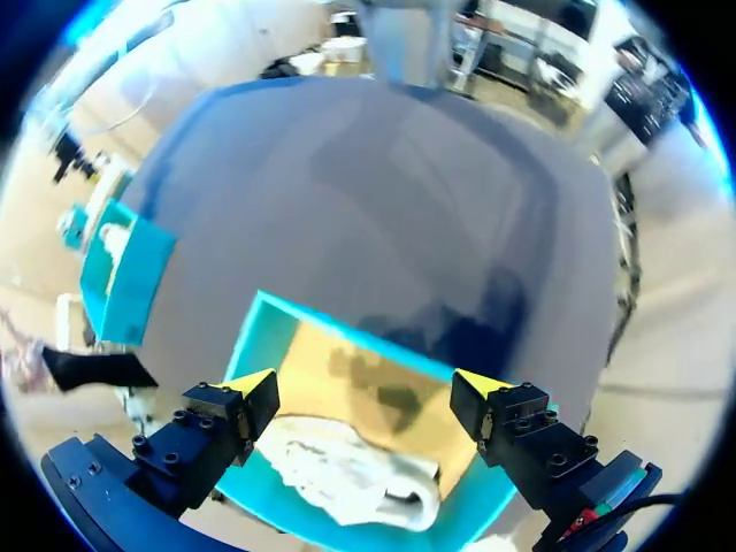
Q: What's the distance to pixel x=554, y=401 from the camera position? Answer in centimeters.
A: 29.7 cm
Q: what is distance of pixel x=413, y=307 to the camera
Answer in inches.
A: 14.5 in
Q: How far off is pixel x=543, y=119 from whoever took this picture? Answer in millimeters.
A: 1340 mm
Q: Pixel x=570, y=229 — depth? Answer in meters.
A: 0.365 m
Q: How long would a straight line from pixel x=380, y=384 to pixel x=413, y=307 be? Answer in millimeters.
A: 128 mm
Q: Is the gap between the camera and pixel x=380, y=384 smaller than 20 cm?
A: no
